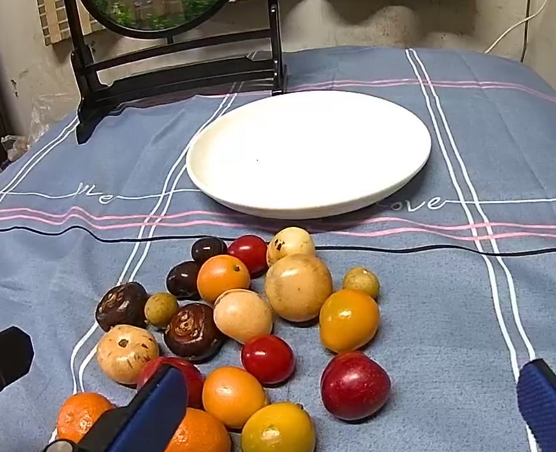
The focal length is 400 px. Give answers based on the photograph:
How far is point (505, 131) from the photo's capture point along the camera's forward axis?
41.3cm

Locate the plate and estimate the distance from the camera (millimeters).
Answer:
[308,161], 421 millimeters

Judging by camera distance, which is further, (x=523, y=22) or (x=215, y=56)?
(x=215, y=56)

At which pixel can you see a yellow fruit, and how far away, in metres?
(278, 439), 0.177 metres

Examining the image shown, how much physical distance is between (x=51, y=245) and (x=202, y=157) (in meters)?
0.19

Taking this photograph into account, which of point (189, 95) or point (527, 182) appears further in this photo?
point (189, 95)

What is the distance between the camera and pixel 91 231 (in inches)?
15.47

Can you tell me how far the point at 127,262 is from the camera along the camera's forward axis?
1.148ft

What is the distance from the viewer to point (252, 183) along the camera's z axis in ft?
1.33

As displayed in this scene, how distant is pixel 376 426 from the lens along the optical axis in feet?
0.65

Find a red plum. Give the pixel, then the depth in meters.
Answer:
[355,384], 0.193 meters

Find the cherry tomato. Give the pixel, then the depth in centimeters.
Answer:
(267, 358), 22.5 centimeters

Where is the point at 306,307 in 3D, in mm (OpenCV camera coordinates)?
(18, 53, 254)

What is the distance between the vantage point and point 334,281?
291 millimetres

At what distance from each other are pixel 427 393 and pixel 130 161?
442 mm

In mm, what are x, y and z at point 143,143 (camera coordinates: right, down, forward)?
(-190, -114, 525)

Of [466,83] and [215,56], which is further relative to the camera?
[215,56]

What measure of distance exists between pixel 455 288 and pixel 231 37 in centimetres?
49.9

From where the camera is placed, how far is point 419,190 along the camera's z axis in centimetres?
36.4

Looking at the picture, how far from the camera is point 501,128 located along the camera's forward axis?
16.51 inches

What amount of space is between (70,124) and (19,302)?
0.43 m
